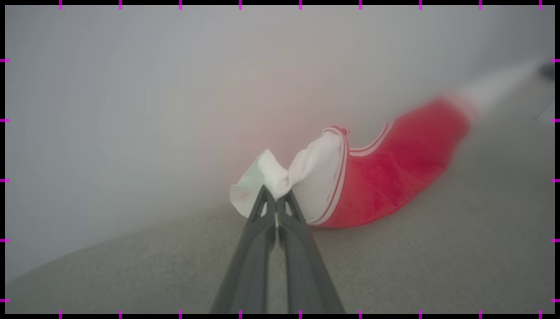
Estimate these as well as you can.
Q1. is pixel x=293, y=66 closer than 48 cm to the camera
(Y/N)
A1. Y

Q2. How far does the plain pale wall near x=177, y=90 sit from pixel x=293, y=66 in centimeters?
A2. about 15.7 cm

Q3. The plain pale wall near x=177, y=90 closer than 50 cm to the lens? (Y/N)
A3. Y

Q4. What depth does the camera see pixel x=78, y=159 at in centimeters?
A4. about 27.9 cm

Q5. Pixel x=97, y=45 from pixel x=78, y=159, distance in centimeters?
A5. about 16.3 cm

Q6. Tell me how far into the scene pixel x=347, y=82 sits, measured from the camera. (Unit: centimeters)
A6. about 33.6 cm

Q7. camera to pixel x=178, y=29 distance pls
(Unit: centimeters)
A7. about 22.6 cm

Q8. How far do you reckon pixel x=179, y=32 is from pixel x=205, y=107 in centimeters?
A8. about 9.4 cm

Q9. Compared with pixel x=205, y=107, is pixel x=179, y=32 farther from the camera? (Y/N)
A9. N

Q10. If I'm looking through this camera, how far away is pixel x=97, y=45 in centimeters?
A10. about 21.1 cm

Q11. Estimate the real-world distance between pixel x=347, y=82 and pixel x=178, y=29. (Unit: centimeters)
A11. about 24.5 cm

